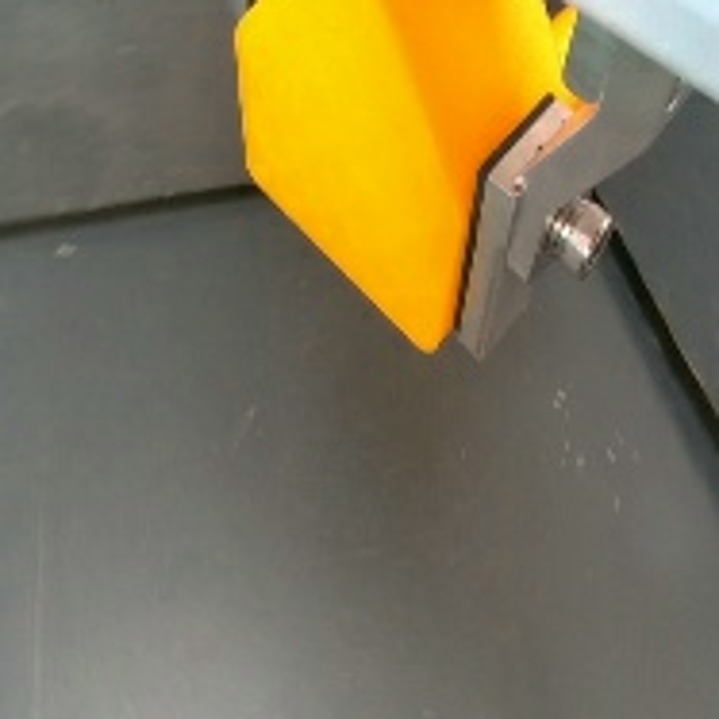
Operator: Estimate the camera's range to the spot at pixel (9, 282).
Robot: 252 millimeters.
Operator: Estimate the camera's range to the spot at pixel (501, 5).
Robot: 118 millimeters.
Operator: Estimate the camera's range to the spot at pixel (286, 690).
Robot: 190 millimeters.
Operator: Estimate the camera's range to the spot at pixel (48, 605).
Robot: 196 millimeters.
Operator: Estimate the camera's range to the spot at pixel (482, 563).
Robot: 212 millimeters.
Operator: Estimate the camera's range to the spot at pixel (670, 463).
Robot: 234 millimeters.
